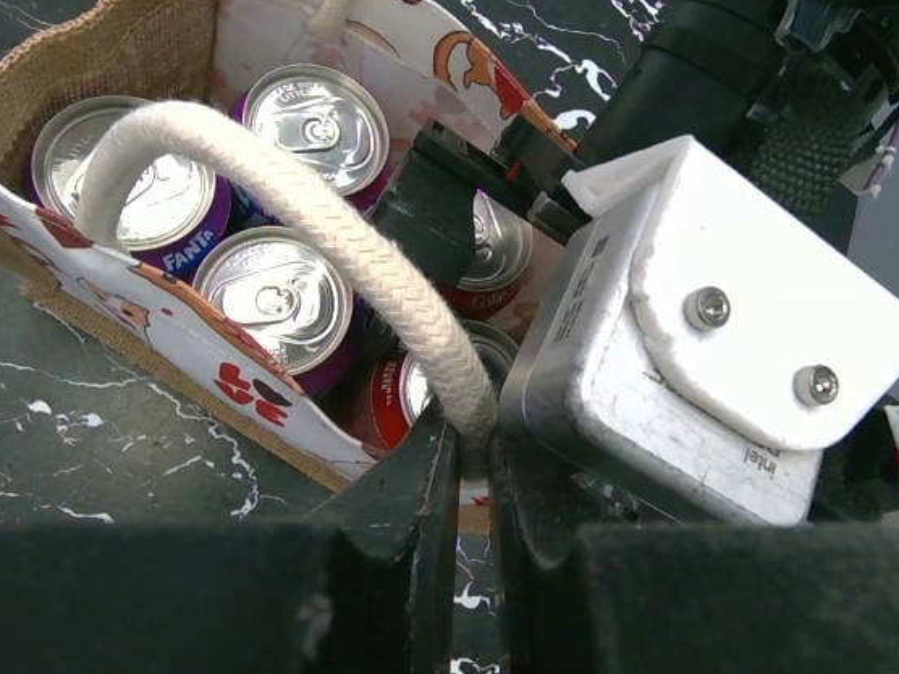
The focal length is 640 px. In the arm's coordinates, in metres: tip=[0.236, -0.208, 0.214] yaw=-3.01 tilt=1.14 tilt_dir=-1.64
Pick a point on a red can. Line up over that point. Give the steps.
Red can: at (490, 283)
Going straight down, the gripper lands at: (371, 439)
Gap right in the picture ≈ 0.046 m
Gap up in the picture ≈ 0.065 m
Picture right, in the arm's axes = (cos(yaw), sin(yaw)) = (cos(-3.01), sin(-3.01)) = (-0.991, -0.131)
Picture up, in the arm's axes = (-sin(yaw), cos(yaw)) = (0.131, -0.991)
Move = gap right × picture right + gap up × picture up = 0.046 × (-0.991, -0.131) + 0.065 × (0.131, -0.991) = (-0.037, -0.070) m
New position = tip + move = (0.236, -0.208) + (-0.037, -0.070) = (0.199, -0.278) m
Distance to move = √((-0.037)² + (-0.070)²) = 0.079 m
Lined up before the move (within 0.02 m)? 0.079 ≥ 0.02, so no
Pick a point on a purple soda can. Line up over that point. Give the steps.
Purple soda can: at (264, 275)
Going straight down, the gripper lands at: (371, 439)
Gap right in the picture ≈ -0.043 m
Gap up in the picture ≈ 0.054 m
Picture right, in the arm's axes = (cos(yaw), sin(yaw)) = (cos(-3.01), sin(-3.01)) = (-0.991, -0.131)
Picture up, in the arm's axes = (-sin(yaw), cos(yaw)) = (0.131, -0.991)
Move = gap right × picture right + gap up × picture up = -0.043 × (-0.991, -0.131) + 0.054 × (0.131, -0.991) = (0.050, -0.048) m
New position = tip + move = (0.236, -0.208) + (0.050, -0.048) = (0.286, -0.256) m
Distance to move = √(0.050² + (-0.048)²) = 0.069 m
Lined up before the move (within 0.02 m)? 0.069 ≥ 0.02, so no
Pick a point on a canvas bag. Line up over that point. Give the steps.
Canvas bag: at (204, 16)
Going straight down, the gripper lands at: (371, 439)
Gap right in the picture ≈ -0.073 m
Gap up in the picture ≈ 0.150 m
Picture right, in the arm's axes = (cos(yaw), sin(yaw)) = (cos(-3.01), sin(-3.01)) = (-0.991, -0.131)
Picture up, in the arm's axes = (-sin(yaw), cos(yaw)) = (0.131, -0.991)
Move = gap right × picture right + gap up × picture up = -0.073 × (-0.991, -0.131) + 0.150 × (0.131, -0.991) = (0.092, -0.139) m
New position = tip + move = (0.236, -0.208) + (0.092, -0.139) = (0.328, -0.347) m
Distance to move = √(0.092² + (-0.139)²) = 0.167 m
Lined up before the move (within 0.02 m)? 0.167 ≥ 0.02, so no
